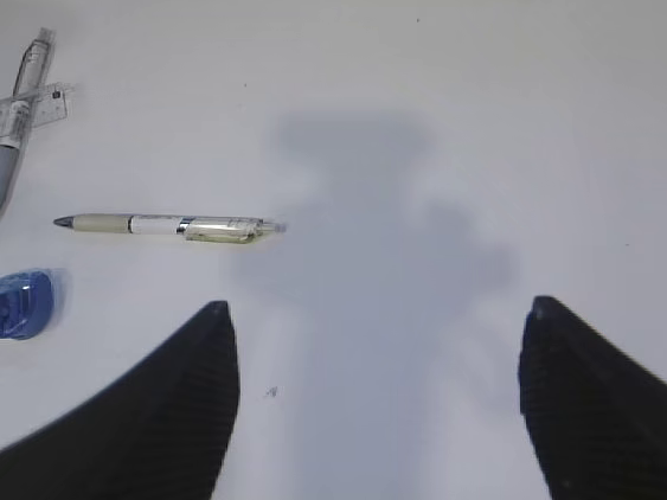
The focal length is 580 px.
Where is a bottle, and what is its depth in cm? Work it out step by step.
Pixel: (27, 297)
Opposite edges: (27, 271), (27, 338)
Span in pixels = 338 − 271 = 67 px
Physical span ≈ 4.0 cm
Distance = focal length × physical span ÷ span in pixels = 580 × 4.0 ÷ 67 = 34.6 cm
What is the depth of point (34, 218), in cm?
39.2
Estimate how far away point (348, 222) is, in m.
0.367
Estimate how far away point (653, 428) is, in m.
0.073
